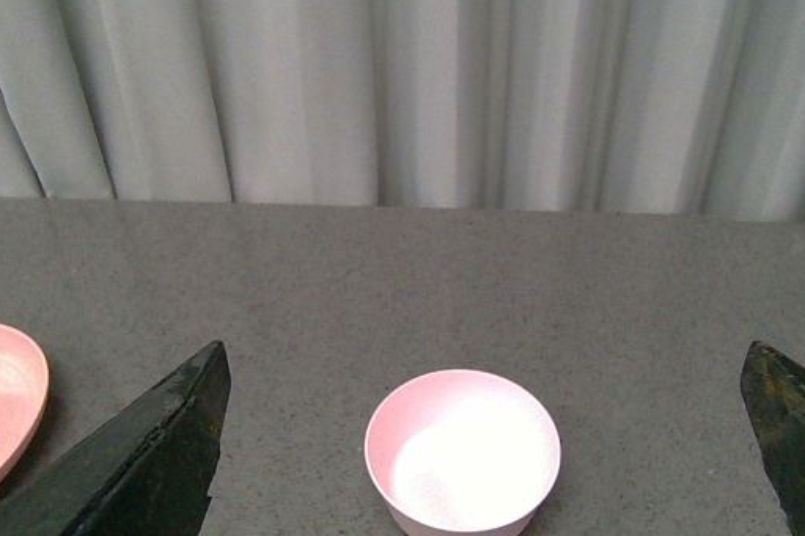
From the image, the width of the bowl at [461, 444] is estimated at 12 cm.
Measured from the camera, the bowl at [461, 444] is 44 cm away.
